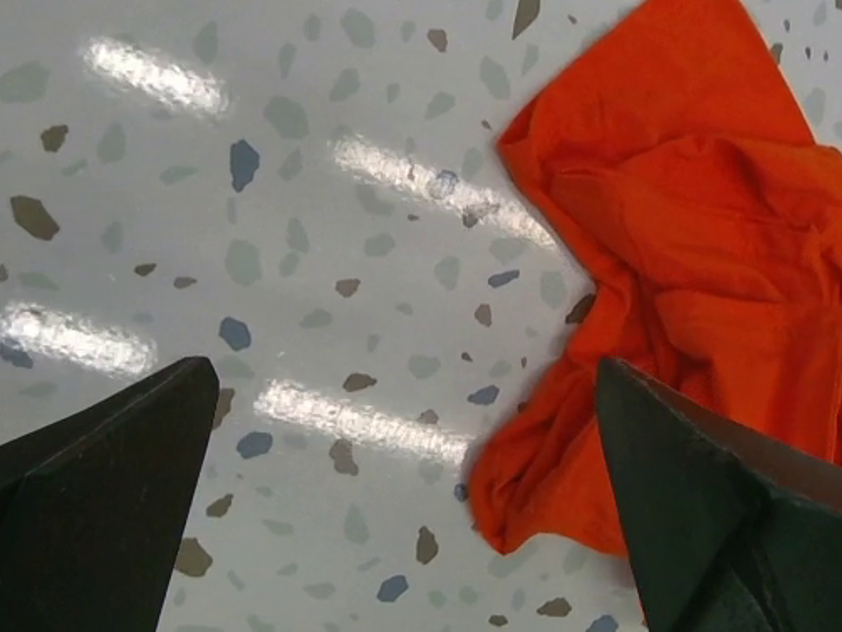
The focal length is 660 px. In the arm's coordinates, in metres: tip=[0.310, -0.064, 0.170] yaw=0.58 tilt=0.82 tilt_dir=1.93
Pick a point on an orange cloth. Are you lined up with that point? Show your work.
Orange cloth: at (727, 237)
Going straight down, the gripper lands at: (336, 300)
Gap right in the picture ≈ 0.194 m
Gap up in the picture ≈ 0.031 m
Picture right, in the arm's axes = (cos(yaw), sin(yaw)) = (cos(0.58), sin(0.58)) = (0.836, 0.548)
Picture up, in the arm's axes = (-sin(yaw), cos(yaw)) = (-0.548, 0.836)
Move = gap right * picture right + gap up * picture up = 0.194 * (0.836, 0.548) + 0.031 * (-0.548, 0.836) = (0.145, 0.132) m
New position = tip + move = (0.310, -0.064) + (0.145, 0.132) = (0.455, 0.068) m
Distance to move = sqrt(0.145^2 + 0.132^2) = 0.196 m
Lined up (within 0.02 m)? 0.196 >= 0.02, so no
